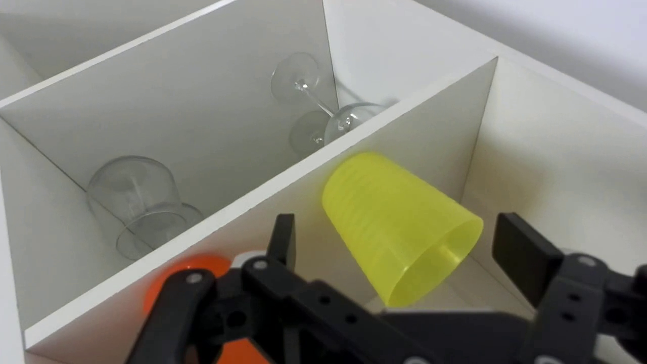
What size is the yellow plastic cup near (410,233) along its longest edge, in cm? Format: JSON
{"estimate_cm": 10.0}
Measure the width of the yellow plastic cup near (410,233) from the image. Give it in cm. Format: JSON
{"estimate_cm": 6.8}
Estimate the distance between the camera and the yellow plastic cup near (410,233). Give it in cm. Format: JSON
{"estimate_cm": 20.5}
